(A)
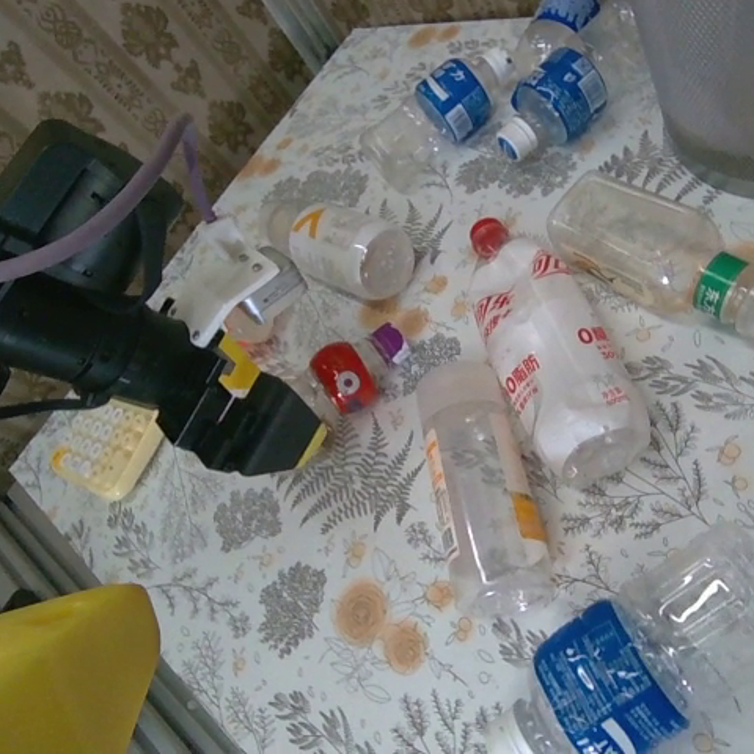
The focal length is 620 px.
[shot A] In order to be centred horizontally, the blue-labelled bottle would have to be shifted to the left.
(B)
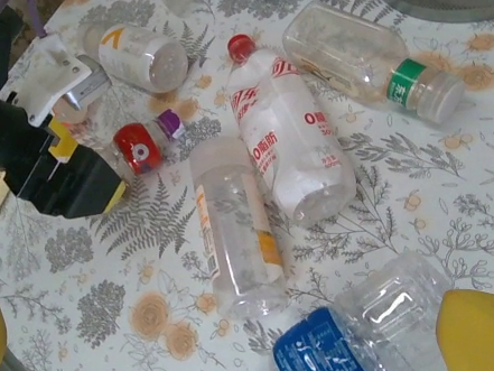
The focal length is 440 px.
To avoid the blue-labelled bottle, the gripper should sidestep left.
